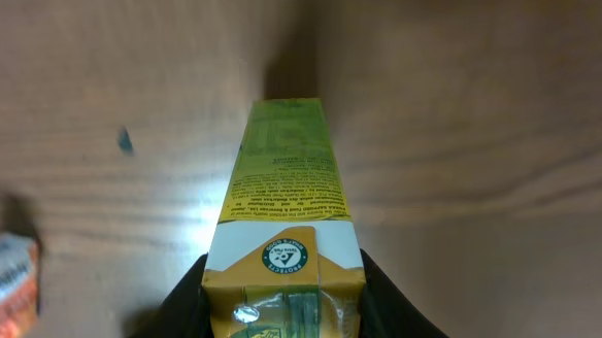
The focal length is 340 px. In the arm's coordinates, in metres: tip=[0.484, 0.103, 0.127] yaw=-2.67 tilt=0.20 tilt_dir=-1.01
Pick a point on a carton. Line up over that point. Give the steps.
Carton: pixel (283, 278)
Where the gripper would land: (276, 281)
Error right in the picture ≈ 0.002 m
Error up in the picture ≈ 0.013 m
Picture right, in the arm's axes = (cos(yaw), sin(yaw)) = (cos(-2.67), sin(-2.67)) = (-0.891, -0.454)
Picture up, in the arm's axes = (-sin(yaw), cos(yaw)) = (0.454, -0.891)
Move = error right × picture right + error up × picture up = 0.002 × (-0.891, -0.454) + 0.013 × (0.454, -0.891) = (0.004, -0.012) m
New position = tip + move = (0.484, 0.103) + (0.004, -0.012) = (0.488, 0.091) m
Distance to move = √(0.004² + (-0.012)²) = 0.013 m
Already lined up (within 0.02 m)? 0.013 < 0.02, so yes
